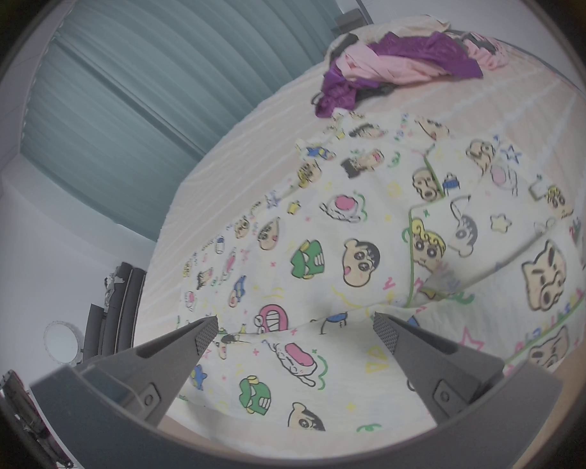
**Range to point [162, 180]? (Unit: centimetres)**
About 136.4 cm

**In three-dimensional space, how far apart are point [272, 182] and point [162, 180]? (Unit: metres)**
About 1.710 m

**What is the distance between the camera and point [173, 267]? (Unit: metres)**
About 0.456 m

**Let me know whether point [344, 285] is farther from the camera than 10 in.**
No

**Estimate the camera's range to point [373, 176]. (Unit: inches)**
About 7.3 in

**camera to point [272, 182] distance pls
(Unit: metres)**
About 0.318 m

